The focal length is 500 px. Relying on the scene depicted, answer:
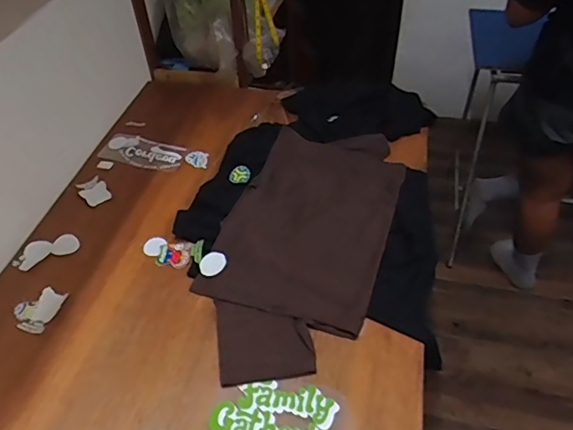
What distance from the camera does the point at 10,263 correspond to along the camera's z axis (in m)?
1.094

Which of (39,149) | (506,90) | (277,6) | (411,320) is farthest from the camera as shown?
(277,6)

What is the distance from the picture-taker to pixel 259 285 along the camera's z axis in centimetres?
100.2

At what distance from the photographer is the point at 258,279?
3.307 ft

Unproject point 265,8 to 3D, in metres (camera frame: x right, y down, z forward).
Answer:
(-0.061, -0.597, 1.442)

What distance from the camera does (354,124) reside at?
4.676ft

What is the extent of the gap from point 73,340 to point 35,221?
0.389 meters

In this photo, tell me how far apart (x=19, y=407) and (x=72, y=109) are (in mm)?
776

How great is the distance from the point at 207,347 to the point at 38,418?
0.313 m

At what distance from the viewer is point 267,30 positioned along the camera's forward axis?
148.2 centimetres

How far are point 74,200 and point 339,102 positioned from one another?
30.05 inches

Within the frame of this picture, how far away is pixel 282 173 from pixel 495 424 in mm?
1123

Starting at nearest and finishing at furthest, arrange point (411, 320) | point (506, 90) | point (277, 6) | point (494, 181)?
point (411, 320) < point (506, 90) < point (494, 181) < point (277, 6)

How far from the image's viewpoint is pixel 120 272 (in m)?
1.063

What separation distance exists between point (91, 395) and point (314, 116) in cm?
95.8

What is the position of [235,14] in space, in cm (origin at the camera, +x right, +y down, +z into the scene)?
(-15.2, -59.3, 146.9)

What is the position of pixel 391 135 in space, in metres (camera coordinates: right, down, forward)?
(0.291, -0.220, 1.411)

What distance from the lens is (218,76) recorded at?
5.200 feet

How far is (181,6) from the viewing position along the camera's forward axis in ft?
4.957

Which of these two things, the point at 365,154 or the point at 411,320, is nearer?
the point at 411,320

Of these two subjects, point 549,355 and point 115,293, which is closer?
point 115,293

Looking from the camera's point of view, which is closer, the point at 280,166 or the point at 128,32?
the point at 280,166

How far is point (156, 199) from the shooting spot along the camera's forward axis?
1237 millimetres
